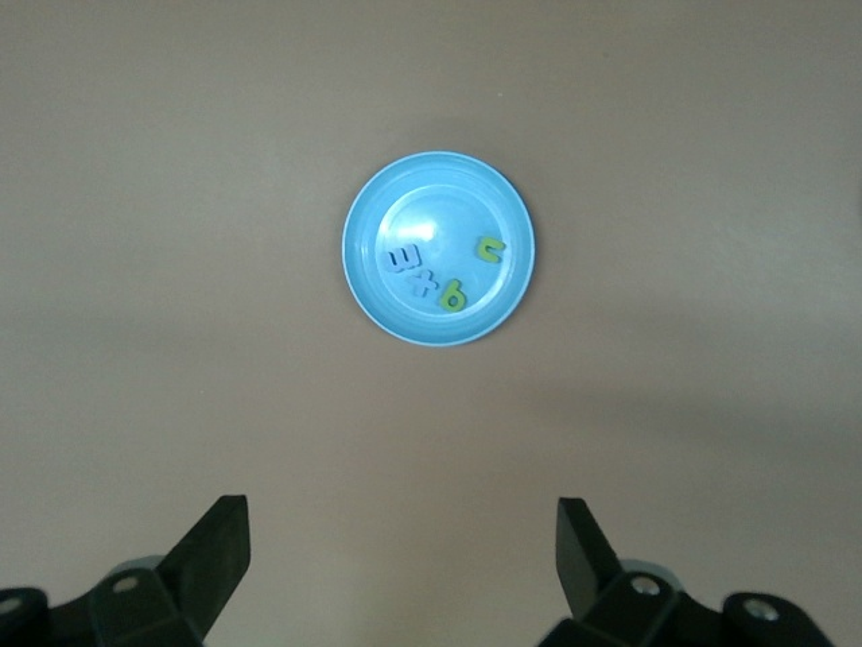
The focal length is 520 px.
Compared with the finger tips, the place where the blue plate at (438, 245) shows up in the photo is higher.
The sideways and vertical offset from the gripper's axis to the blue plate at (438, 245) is 1.3 centimetres right and 11.6 centimetres up.
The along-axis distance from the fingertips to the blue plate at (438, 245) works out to 40.7 centimetres.
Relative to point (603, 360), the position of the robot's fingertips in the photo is lower.
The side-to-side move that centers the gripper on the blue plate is 1.3 centimetres right.
